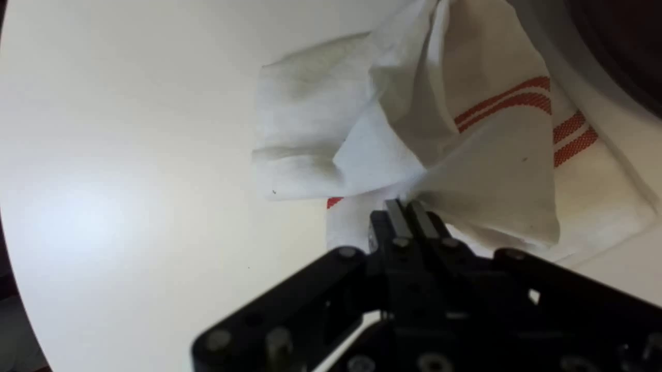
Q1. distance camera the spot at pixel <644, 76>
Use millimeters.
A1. 227 mm from the camera.

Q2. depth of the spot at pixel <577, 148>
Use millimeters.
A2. Maybe 260 mm.

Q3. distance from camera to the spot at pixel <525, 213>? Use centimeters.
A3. About 17.4 cm from the camera.

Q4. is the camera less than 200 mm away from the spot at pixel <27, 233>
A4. nope

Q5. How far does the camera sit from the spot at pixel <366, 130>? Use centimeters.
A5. Roughly 18.3 cm from the viewpoint.

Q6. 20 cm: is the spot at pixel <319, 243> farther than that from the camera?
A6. yep

